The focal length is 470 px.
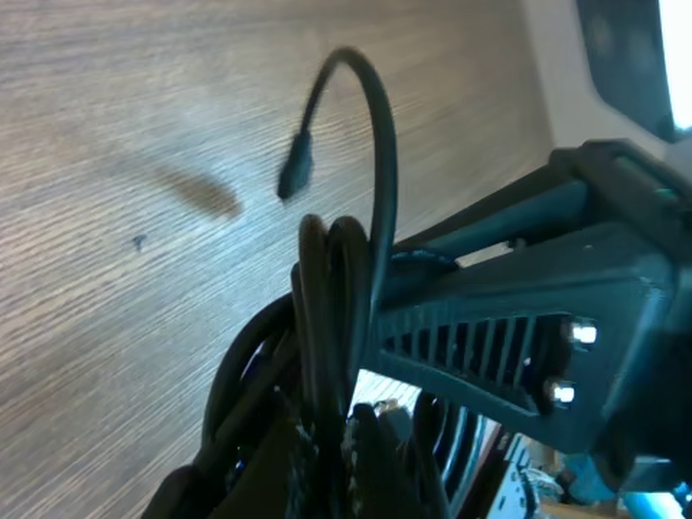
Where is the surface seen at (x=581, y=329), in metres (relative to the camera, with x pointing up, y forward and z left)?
(-0.017, 0.112, -0.056)

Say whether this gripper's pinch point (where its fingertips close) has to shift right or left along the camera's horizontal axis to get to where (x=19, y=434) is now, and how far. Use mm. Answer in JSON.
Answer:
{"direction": "left", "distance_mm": 131}

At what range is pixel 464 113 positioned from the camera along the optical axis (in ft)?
1.67

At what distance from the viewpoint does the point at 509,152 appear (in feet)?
1.95

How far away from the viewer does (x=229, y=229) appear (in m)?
0.27

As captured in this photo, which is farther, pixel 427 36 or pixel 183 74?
pixel 427 36

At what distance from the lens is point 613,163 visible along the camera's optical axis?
13.7 cm

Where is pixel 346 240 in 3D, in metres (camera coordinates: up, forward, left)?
(0.004, 0.104, 0.000)

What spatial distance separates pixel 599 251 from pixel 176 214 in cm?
20.5

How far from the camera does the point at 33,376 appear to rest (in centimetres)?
19.3

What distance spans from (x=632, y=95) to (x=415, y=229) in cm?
31.1

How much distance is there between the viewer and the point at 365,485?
63 mm

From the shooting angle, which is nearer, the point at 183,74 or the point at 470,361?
the point at 470,361

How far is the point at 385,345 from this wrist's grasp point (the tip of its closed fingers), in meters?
0.04

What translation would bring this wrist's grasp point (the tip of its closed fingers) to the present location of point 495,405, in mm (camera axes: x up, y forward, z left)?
(-7, 36, -46)

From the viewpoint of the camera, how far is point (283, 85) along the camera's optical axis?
312mm

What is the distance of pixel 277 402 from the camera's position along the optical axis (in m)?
0.10

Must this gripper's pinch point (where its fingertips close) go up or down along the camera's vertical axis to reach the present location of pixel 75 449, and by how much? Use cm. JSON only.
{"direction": "down", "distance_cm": 5.1}

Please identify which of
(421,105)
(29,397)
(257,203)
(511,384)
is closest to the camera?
(511,384)

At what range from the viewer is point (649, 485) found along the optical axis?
4.66 inches

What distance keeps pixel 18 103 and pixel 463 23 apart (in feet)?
1.52

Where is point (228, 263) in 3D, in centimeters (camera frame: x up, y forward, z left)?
(-0.2, 27.0, 6.9)

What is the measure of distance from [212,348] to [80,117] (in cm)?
13.4

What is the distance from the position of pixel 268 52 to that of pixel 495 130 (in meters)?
0.35

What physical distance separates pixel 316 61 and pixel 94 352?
24.5 cm

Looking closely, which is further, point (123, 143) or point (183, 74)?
point (183, 74)

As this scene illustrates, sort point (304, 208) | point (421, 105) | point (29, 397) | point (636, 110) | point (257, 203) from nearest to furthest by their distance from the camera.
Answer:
point (636, 110) → point (29, 397) → point (257, 203) → point (304, 208) → point (421, 105)
